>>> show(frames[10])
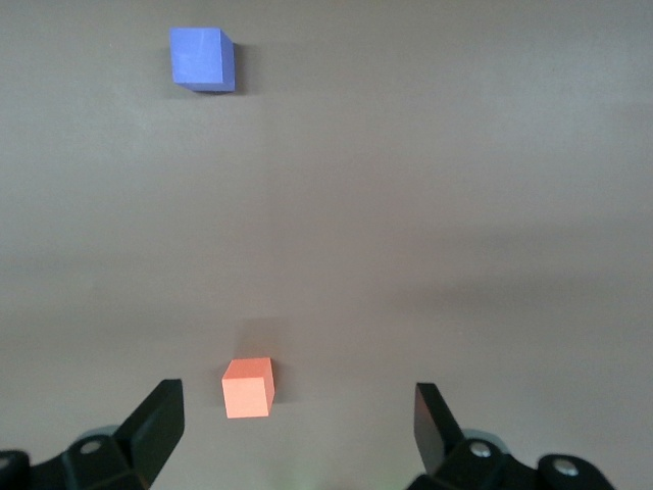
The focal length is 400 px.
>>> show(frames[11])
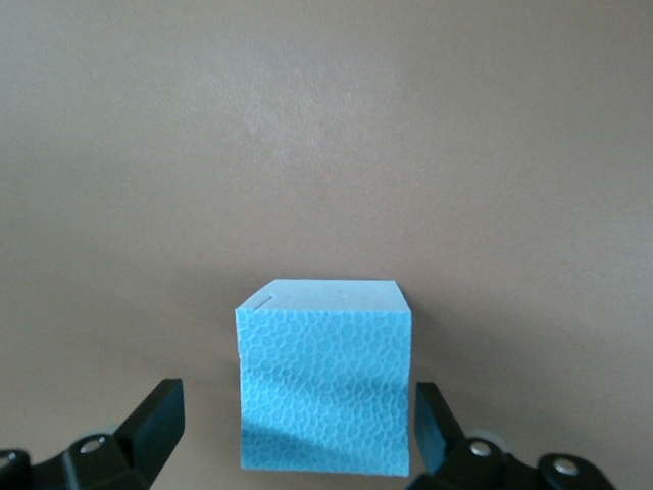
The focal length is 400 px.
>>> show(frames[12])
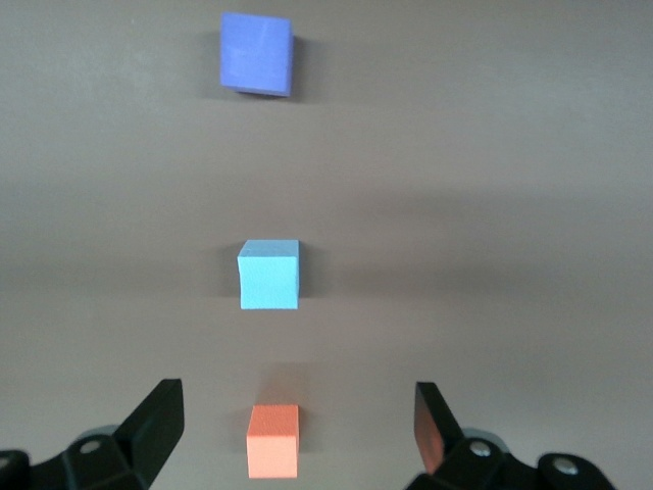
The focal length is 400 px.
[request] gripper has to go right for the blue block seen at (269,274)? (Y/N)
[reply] N
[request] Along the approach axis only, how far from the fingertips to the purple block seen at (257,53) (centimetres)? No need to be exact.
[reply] 22
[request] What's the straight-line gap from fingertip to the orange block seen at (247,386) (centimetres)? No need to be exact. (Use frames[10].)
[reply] 43
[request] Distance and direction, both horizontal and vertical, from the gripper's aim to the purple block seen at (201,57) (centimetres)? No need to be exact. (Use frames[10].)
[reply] left by 14, up by 25
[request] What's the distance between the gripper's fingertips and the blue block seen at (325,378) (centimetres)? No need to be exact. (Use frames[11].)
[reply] 4
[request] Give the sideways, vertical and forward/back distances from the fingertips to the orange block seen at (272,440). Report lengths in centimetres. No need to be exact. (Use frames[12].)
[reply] left by 5, down by 21, forward by 29
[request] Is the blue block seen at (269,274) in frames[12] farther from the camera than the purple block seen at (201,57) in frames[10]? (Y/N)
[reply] N
